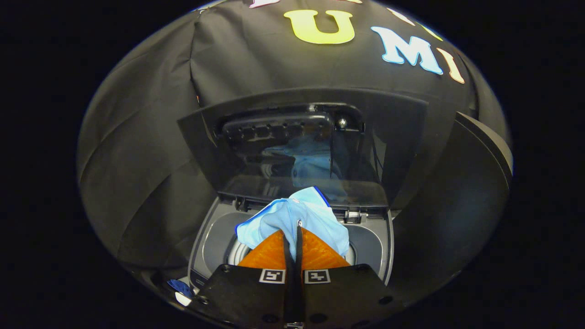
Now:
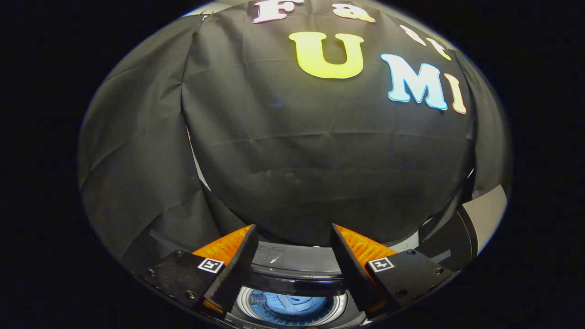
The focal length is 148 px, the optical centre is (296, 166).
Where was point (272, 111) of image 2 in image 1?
[274, 71]
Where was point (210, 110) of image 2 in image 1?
[218, 75]
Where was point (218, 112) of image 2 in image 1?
[224, 76]
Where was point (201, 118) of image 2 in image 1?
[209, 82]
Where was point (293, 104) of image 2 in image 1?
[292, 64]
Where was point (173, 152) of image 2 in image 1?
[184, 113]
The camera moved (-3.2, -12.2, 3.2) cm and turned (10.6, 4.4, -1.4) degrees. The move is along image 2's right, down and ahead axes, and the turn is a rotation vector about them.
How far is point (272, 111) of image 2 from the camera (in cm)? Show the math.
In image 1: (274, 71)
Lens distortion: too large to triangulate
Depth by eye ≈ 53.2 cm
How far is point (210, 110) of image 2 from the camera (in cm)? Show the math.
In image 1: (218, 75)
Lens distortion: too large to triangulate
Depth by eye ≈ 45.8 cm
